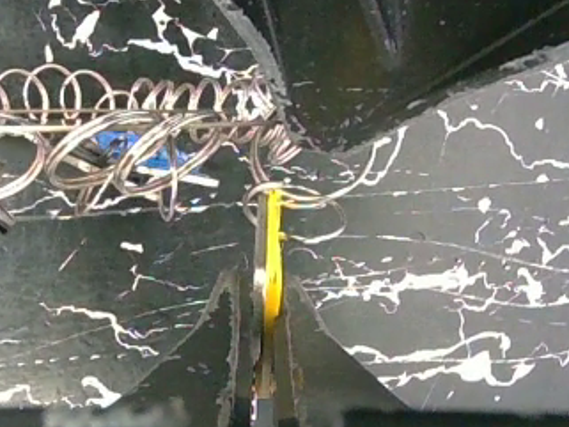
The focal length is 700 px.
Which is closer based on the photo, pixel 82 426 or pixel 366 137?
pixel 82 426

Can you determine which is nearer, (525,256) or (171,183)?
(171,183)

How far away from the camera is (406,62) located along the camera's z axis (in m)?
0.10

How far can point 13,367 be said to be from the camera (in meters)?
0.26

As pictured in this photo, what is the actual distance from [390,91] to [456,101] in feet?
0.70

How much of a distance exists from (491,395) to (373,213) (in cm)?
11.9

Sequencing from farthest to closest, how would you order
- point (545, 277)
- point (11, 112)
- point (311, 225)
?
point (545, 277), point (311, 225), point (11, 112)

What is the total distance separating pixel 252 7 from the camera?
0.10m

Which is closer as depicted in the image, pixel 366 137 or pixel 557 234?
pixel 366 137

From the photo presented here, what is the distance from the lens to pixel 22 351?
25.6 cm

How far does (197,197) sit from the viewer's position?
0.27 metres

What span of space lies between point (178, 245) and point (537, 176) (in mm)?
181

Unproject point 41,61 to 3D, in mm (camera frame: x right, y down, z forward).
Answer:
(-86, -54, 243)

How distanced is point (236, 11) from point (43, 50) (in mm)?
162

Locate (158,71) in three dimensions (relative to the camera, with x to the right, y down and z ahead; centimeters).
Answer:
(-4.8, -5.4, 26.0)

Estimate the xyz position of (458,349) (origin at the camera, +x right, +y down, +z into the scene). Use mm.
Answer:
(83, 65, 336)

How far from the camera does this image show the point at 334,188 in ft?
0.97

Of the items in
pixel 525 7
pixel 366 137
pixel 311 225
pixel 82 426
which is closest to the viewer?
pixel 82 426

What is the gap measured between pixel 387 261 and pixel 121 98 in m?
0.14

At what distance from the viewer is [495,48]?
0.09 meters

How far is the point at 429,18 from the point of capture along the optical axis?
0.309 feet

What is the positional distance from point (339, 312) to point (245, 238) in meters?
0.06

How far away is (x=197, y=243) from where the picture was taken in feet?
0.91
